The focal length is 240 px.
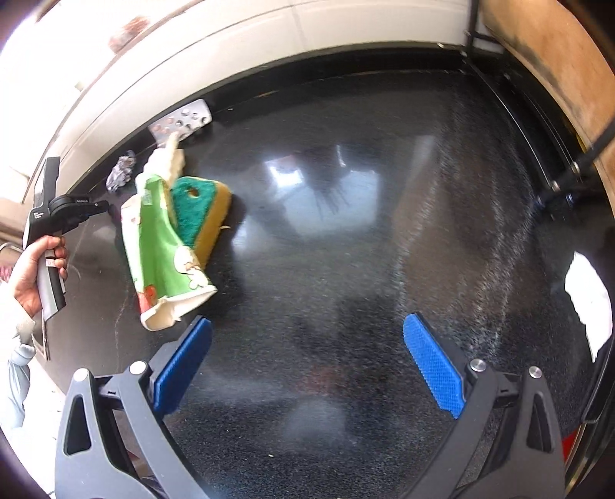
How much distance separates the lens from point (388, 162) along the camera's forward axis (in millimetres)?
196

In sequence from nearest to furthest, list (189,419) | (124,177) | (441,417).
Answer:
(441,417), (189,419), (124,177)

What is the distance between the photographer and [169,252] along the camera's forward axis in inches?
6.67

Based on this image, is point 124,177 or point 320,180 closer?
point 320,180

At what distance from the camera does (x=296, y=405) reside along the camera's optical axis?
16.3 cm

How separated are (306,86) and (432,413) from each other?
37.8 centimetres

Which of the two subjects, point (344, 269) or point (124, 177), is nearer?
point (344, 269)

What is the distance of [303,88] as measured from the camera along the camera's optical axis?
0.254 meters

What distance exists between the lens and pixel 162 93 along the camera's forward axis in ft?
0.788

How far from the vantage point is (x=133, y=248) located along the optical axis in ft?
0.513

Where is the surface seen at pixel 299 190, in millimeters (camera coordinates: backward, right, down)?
(-210, -9, -56)

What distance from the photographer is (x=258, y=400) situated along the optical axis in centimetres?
17.1

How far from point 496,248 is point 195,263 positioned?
247 millimetres

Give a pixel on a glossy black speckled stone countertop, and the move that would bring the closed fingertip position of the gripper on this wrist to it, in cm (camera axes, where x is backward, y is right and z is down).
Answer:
(346, 250), offset (-5.6, 2.8, -3.8)

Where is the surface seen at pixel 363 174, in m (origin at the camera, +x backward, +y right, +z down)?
(-0.198, 0.048, -0.070)

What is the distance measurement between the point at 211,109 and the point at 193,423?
0.400m

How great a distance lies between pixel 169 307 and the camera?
0.167 metres

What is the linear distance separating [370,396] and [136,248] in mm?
219
